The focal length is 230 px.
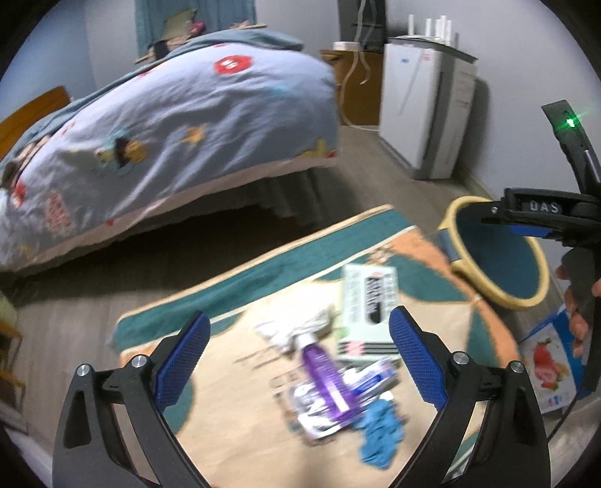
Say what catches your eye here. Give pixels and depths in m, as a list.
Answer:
- green-and-white box (370,300): 0.267 m
- purple tube (326,375): 0.203 m

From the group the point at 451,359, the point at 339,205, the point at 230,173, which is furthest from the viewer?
the point at 339,205

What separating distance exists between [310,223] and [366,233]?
0.31m

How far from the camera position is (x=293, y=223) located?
72.0 centimetres

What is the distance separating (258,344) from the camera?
25.9 cm

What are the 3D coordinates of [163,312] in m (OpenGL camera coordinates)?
(-0.192, -0.090, -0.274)

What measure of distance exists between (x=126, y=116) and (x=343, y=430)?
66.0 centimetres

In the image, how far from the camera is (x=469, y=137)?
731 millimetres

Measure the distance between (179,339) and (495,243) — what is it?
598 mm

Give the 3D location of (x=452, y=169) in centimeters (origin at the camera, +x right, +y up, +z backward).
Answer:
(69.6, 35.9, -85.1)

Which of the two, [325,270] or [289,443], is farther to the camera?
[325,270]

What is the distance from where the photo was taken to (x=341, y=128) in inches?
49.20

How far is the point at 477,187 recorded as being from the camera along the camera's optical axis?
30.04 inches

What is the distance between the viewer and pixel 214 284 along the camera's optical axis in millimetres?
307

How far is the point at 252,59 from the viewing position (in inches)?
13.26

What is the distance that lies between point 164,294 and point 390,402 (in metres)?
0.61

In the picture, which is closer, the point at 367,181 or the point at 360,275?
the point at 360,275

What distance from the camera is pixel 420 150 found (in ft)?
2.54
